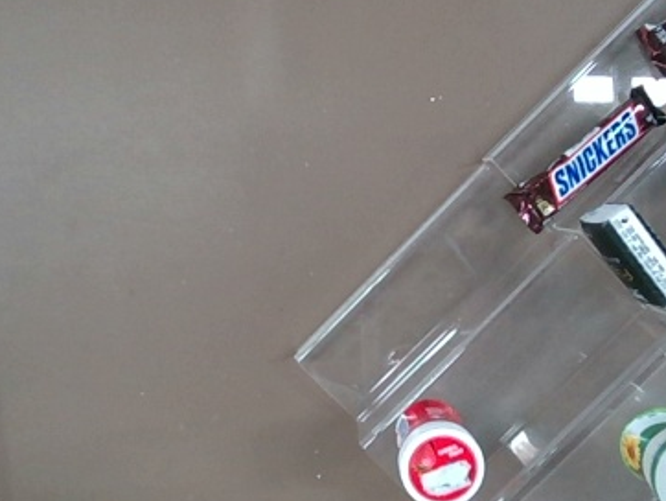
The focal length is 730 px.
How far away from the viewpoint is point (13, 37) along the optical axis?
60.2 centimetres

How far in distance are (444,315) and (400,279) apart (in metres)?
0.05

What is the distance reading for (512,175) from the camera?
0.60 meters

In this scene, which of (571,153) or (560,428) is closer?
(571,153)

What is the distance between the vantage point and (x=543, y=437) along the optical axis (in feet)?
1.90

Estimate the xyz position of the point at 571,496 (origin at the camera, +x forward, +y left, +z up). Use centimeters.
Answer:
(51.5, -17.1, -17.6)

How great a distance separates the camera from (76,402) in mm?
616

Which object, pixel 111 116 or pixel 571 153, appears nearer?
pixel 571 153

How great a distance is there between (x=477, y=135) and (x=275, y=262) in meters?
0.20

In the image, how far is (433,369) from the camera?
1.985 ft

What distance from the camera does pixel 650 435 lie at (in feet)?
1.42

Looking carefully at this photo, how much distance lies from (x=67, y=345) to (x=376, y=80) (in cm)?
33.8

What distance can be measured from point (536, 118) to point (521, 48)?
5.9 cm

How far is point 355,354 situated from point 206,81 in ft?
0.84

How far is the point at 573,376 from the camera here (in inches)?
23.79

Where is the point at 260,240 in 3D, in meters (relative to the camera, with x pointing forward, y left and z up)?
(0.608, 0.060, 0.008)

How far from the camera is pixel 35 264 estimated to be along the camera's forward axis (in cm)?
61.0

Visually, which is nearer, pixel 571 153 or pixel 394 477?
pixel 571 153

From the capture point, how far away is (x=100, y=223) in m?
0.61

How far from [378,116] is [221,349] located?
233 mm

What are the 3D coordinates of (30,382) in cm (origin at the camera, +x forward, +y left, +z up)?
(61.6, 25.2, -11.0)
